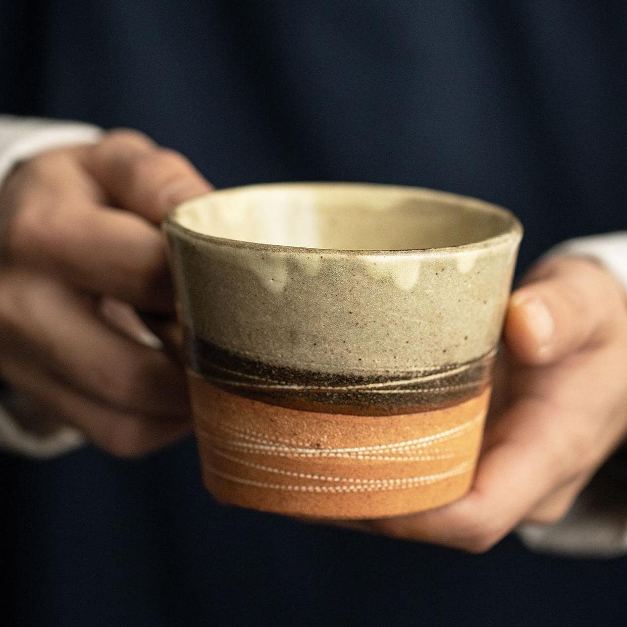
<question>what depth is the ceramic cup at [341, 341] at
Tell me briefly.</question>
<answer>Looks like 26.8 cm.</answer>
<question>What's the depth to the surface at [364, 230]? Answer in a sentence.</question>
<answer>I'd say 35.3 cm.</answer>
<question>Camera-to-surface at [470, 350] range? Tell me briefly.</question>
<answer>Close to 28.2 cm.</answer>
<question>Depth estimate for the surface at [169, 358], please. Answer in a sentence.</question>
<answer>It's about 35.8 cm away.</answer>
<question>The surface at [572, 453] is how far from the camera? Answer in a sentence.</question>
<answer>It's 35.6 cm away.</answer>
